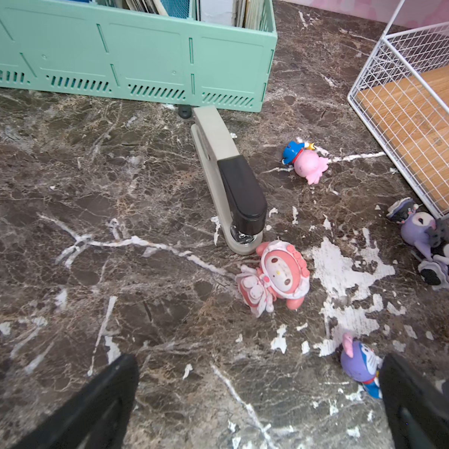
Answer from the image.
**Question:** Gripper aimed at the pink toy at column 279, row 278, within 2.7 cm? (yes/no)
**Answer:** no

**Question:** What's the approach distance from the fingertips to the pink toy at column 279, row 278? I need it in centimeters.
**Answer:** 10 cm

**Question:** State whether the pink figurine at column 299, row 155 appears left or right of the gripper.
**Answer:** right

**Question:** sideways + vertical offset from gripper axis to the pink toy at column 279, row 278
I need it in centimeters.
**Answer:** right 2 cm; down 4 cm

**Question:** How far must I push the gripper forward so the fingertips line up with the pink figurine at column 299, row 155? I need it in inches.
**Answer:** 9 in

